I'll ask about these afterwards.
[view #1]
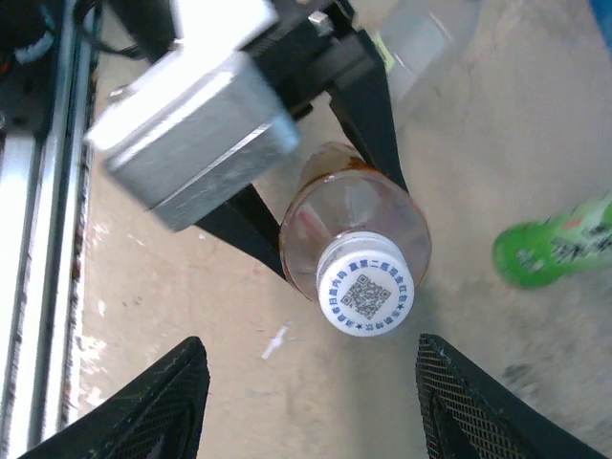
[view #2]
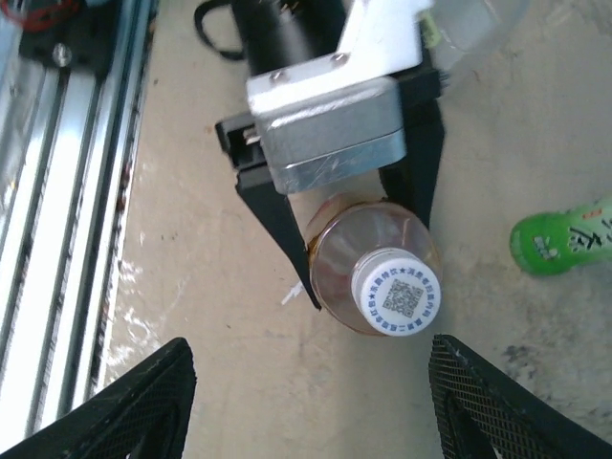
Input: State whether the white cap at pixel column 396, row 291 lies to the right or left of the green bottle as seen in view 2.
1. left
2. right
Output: 1
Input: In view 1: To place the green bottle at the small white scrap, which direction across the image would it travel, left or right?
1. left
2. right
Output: 1
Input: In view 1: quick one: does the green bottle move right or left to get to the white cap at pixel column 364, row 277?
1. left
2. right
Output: 1
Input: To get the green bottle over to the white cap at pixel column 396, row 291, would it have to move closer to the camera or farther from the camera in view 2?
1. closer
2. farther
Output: 1
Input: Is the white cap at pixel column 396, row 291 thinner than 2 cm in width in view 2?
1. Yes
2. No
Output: 2
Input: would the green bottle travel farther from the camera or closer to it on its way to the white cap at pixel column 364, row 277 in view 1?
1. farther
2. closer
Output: 2
